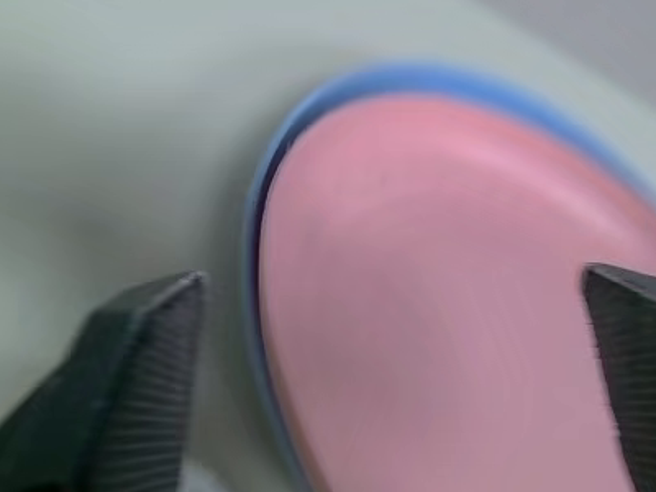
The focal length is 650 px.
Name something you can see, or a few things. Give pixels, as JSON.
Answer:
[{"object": "pink plate", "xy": [496, 356]}]

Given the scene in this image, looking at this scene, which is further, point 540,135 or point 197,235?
point 540,135

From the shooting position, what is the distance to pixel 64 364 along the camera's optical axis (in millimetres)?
70

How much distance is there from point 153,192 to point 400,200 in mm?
83

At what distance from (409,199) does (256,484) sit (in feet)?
0.382

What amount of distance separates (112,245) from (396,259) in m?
0.085

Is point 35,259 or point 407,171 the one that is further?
point 407,171

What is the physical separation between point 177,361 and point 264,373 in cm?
6.0

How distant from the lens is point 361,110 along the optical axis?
0.703 ft

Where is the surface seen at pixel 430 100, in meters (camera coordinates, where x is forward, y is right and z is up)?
(0.237, 0.037, 0.053)

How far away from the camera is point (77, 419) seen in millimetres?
62

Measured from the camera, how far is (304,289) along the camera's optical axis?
0.567ft

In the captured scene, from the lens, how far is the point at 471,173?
0.809 ft

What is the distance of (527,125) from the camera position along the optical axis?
0.850 ft

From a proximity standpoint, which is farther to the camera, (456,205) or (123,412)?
(456,205)

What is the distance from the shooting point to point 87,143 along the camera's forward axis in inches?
7.05

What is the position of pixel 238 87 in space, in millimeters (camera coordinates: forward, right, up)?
(221, -30, 54)

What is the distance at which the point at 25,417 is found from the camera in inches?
2.50
